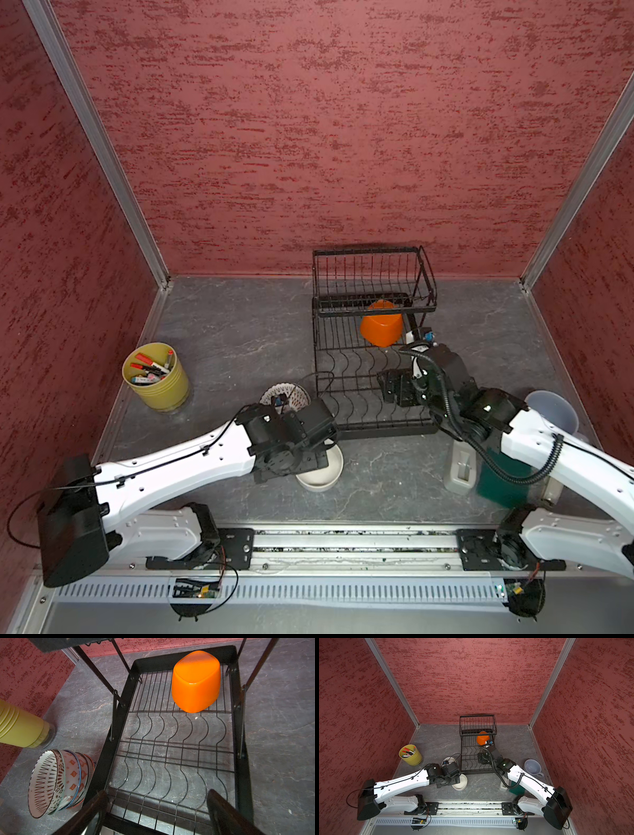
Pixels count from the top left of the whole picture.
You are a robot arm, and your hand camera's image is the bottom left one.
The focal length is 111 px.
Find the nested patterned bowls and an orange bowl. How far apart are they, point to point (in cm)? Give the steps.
Nested patterned bowls: pixel (57, 782), depth ≈ 19.0 cm
Orange bowl: pixel (196, 682), depth ≈ 21.9 cm
Difference in the image plane ≈ 30.3 cm
Depth difference = 21.9 - 19.0 = 2.9 cm
Total distance = √(difference in the image plane² + depth difference²) = √(30.3² + 2.9²) = 30.4 cm
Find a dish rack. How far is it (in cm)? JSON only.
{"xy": [117, 726], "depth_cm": 29.6}
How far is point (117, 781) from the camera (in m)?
0.293
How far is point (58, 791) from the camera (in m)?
0.191
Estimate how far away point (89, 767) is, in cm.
25.4
